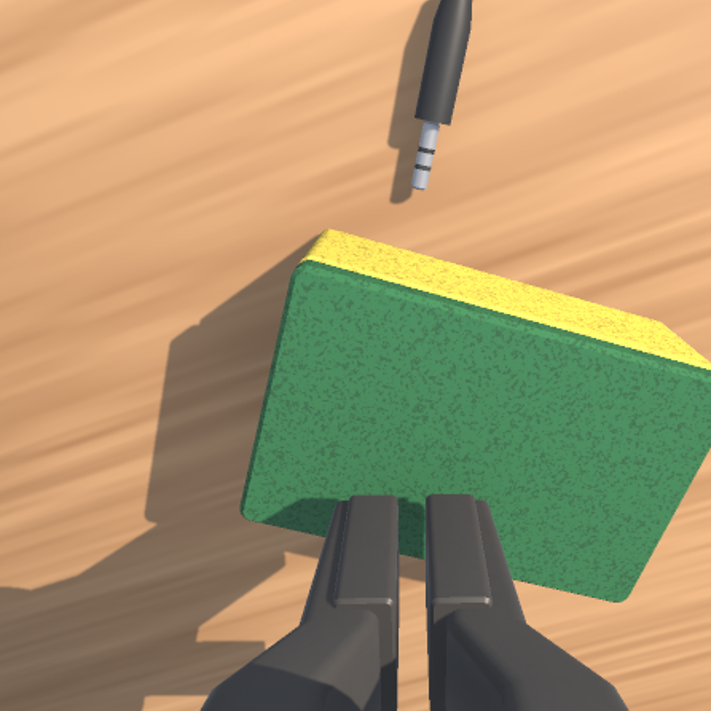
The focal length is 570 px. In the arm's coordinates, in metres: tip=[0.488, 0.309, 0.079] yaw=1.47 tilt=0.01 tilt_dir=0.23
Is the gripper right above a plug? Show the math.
Plug: at (442, 72)
Going straight down, the gripper lands at: (411, 508)
Offset right in the picture ≈ 0.007 m
Offset up in the picture ≈ 0.081 m
Picture right, in the arm's axes = (cos(yaw), sin(yaw)) = (cos(1.47), sin(1.47)) = (0.101, 0.995)
Picture up, in the arm's axes = (-sin(yaw), cos(yaw)) = (-0.995, 0.101)
Move = offset right × picture right + offset up × picture up = 0.007 × (0.101, 0.995) + 0.081 × (-0.995, 0.101) = (-0.080, 0.015) m
Target = tip + move = (0.488, 0.309) + (-0.080, 0.015) = (0.408, 0.324) m
Distance to move = √((-0.080)² + 0.015²) = 0.081 m
Lined up (within 0.02 m)? 0.081 ≥ 0.02, so no
